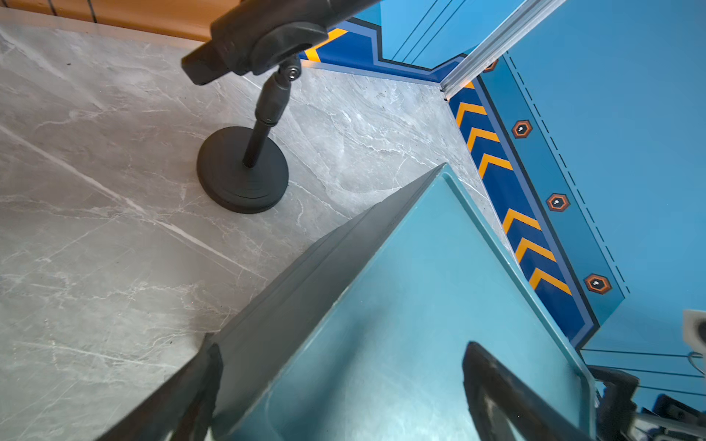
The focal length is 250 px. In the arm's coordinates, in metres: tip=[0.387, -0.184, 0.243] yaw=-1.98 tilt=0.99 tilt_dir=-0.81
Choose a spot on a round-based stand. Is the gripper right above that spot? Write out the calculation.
Round-based stand: pixel (242, 171)
Spot straight below the gripper: (307, 350)
Offset right in the image ~ -0.031 m
Offset up in the image ~ 0.185 m
Image right, in the arm's axes = (cos(yaw), sin(yaw)) = (cos(-1.98), sin(-1.98)) = (-0.398, -0.917)
Image up, in the arm's axes = (-sin(yaw), cos(yaw)) = (0.917, -0.398)
Move = offset right * image right + offset up * image up = -0.031 * (-0.398, -0.917) + 0.185 * (0.917, -0.398) = (0.182, -0.045) m
New position = tip + move = (0.387, -0.184) + (0.182, -0.045) = (0.569, -0.229) m
Distance to move = sqrt(0.182**2 + (-0.045)**2) = 0.187 m
Lined up (within 0.02 m)? 0.187 >= 0.02, so no
